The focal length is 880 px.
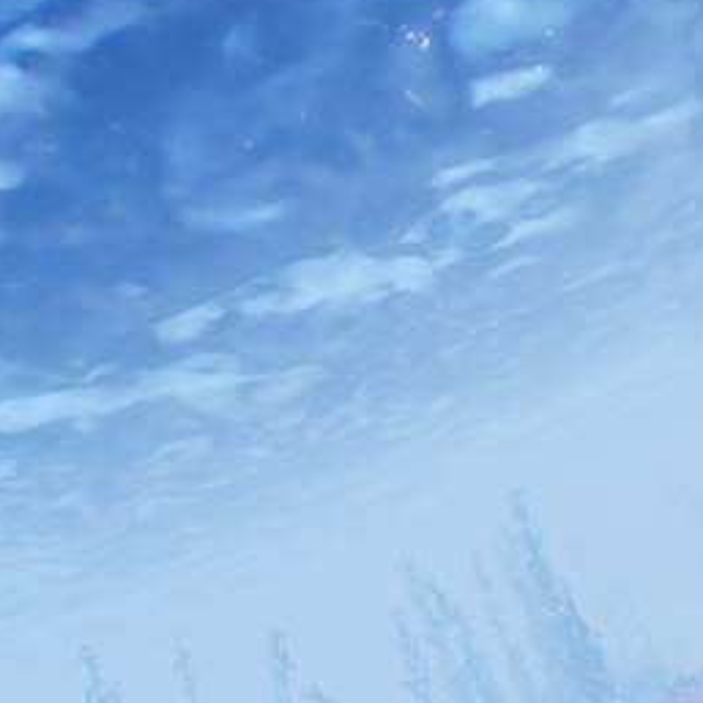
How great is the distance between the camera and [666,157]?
19.0 m

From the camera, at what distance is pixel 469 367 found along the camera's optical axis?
30.0 metres

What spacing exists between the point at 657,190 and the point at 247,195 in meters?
11.2

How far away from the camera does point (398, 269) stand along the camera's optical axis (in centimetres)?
1933

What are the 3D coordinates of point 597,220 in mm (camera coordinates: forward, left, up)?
(21098, -5953, 3237)

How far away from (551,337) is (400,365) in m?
6.66

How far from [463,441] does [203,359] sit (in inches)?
1000

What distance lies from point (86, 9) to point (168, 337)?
9649 millimetres

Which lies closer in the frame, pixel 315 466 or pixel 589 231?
pixel 589 231

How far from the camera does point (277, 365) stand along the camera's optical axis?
2237 cm

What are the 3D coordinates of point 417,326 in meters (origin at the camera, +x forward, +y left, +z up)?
(23.68, -1.77, 0.73)

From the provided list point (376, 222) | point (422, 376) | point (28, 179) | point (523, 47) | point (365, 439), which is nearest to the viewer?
point (28, 179)

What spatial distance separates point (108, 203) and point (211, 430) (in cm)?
1368

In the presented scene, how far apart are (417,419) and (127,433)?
14.5 meters

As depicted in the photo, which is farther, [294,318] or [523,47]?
[294,318]

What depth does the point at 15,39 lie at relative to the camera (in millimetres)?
9216

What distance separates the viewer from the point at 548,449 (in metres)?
58.9

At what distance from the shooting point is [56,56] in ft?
31.7

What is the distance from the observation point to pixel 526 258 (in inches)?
858

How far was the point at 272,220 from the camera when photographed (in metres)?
15.1

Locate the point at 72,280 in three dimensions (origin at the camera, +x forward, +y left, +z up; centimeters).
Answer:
(1450, 465, 122)

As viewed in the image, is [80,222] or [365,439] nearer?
[80,222]

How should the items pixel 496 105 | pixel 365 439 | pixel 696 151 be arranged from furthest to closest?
pixel 365 439, pixel 696 151, pixel 496 105
